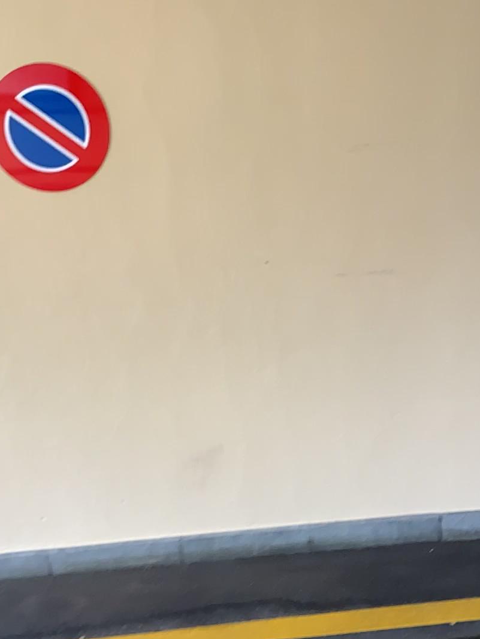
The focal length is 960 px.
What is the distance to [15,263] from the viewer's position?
13.5 ft

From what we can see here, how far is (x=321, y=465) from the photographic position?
4453 millimetres

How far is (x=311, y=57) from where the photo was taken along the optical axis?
394 cm

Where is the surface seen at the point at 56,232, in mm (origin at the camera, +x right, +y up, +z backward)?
(-774, 365, -4078)

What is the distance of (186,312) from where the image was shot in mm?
4217

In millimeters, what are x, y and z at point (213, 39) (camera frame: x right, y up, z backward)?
(-105, 1107, -3899)

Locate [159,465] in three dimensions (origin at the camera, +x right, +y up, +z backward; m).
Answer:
(-0.37, -0.68, -4.41)

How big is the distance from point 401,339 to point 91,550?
5.74 ft

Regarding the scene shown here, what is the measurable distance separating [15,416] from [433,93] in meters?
2.28

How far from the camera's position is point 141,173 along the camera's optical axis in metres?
4.03

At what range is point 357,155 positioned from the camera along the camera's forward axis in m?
4.07

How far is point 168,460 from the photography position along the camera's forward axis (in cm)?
440

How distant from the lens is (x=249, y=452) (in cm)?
441

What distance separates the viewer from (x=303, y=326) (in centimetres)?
427
